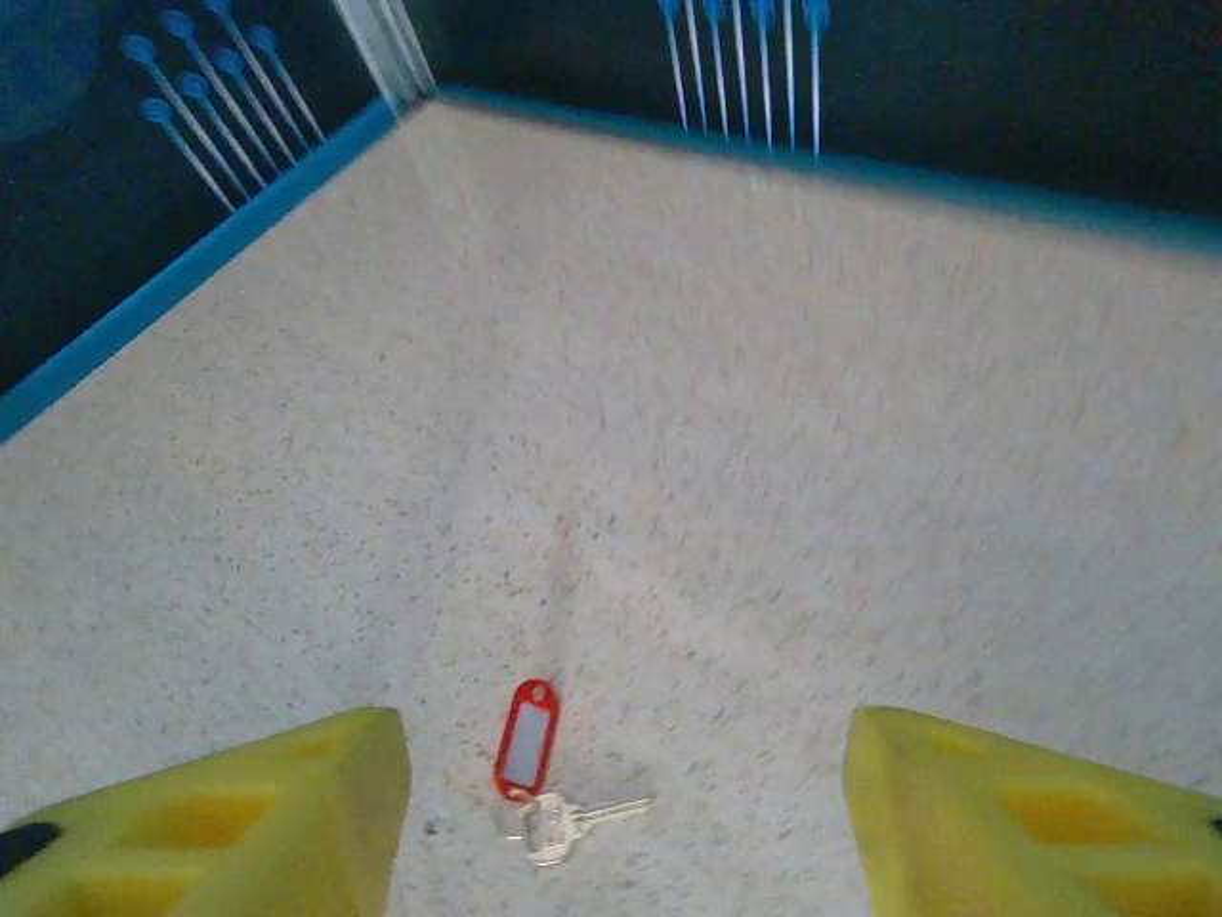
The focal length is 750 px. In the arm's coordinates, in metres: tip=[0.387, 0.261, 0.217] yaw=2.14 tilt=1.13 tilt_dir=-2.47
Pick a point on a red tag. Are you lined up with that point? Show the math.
Red tag: pixel (529, 738)
Where the gripper would land, going straight down: below the image
Offset right in the image ≈ -0.085 m
Offset up in the image ≈ 0.072 m
Image right, in the arm's axes = (cos(yaw), sin(yaw)) = (cos(2.14), sin(2.14)) = (-0.539, 0.842)
Image up, in the arm's axes = (-sin(yaw), cos(yaw)) = (-0.842, -0.539)
Move = offset right × image right + offset up × image up = -0.085 × (-0.539, 0.842) + 0.072 × (-0.842, -0.539) = (-0.015, -0.110) m
Goal = tip + move = (0.387, 0.261) + (-0.015, -0.110) = (0.372, 0.151) m
Distance to move = √((-0.015)² + (-0.110)²) = 0.111 m
Lined up (within 0.02 m)? 0.111 ≥ 0.02, so no
